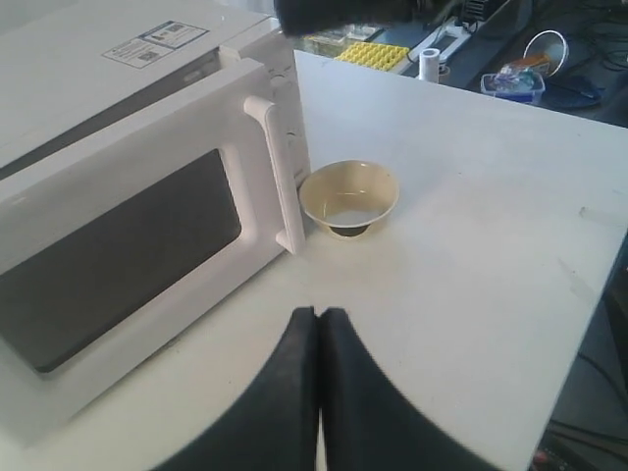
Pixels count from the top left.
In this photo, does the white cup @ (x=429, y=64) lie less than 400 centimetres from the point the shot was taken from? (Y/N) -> Y
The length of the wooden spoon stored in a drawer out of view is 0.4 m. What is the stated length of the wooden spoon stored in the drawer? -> The stated length of the wooden spoon is 0.4 m.
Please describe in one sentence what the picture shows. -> The picture shows a white, oven-like appliance and a tan bowl on a white surface, with dark gripper parts in the foreground and assorted items in the background.
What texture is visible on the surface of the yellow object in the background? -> The yellow object has a surface covered with rows of small raised bumps.
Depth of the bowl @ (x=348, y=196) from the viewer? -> The depth is 66.7 centimetres.
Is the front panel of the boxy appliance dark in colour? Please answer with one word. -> Yes
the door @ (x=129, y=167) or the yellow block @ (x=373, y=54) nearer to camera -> Looks like the door.
